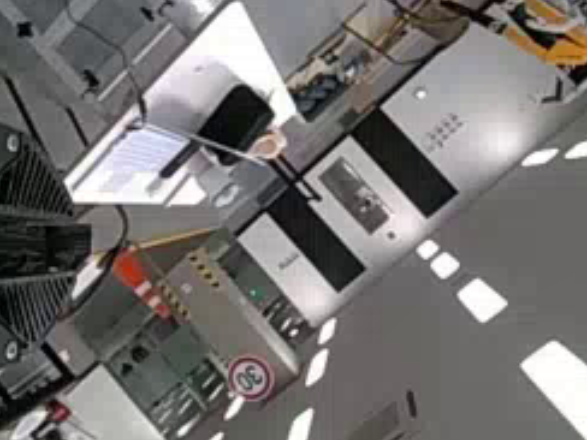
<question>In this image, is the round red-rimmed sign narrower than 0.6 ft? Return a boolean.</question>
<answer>False</answer>
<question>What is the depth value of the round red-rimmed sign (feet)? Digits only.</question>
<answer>16.4</answer>
